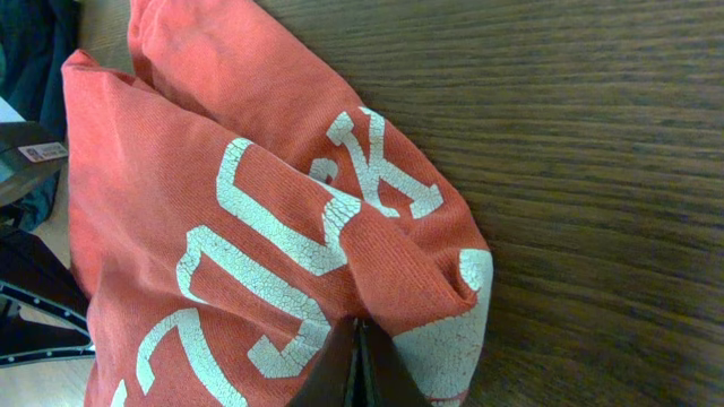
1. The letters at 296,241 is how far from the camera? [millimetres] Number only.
103
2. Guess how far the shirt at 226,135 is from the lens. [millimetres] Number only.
123
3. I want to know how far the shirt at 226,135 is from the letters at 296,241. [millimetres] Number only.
47
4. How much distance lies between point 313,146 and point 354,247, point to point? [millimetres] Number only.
41
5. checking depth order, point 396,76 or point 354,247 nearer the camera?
point 354,247
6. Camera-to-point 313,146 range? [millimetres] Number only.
117
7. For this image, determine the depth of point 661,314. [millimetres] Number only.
73
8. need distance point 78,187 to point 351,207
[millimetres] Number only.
163
